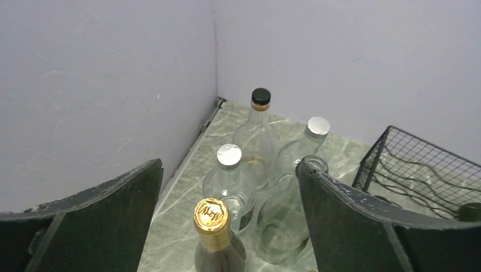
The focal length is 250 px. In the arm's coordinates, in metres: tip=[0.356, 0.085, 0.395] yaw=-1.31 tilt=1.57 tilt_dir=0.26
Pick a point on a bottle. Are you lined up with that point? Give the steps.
Bottle: pixel (221, 256)
Going straight down, the gripper lands at: (228, 205)
Gap right in the picture ≈ -0.005 m
Gap up in the picture ≈ -0.020 m
Picture right, in the arm's axes = (cos(yaw), sin(yaw)) = (cos(-1.31), sin(-1.31)) = (0.258, -0.966)
Picture up, in the arm's axes = (-sin(yaw), cos(yaw)) = (0.966, 0.258)
Move = gap right * picture right + gap up * picture up = -0.005 * (0.258, -0.966) + (-0.020) * (0.966, 0.258) = (-0.021, 0.000) m
Target = tip + move = (0.356, 0.085) + (-0.021, 0.000) = (0.335, 0.085) m
Length of the move = sqrt((-0.021)^2 + 0.000^2) = 0.021 m
Lined up (within 0.02 m)? 0.021 >= 0.02, so no
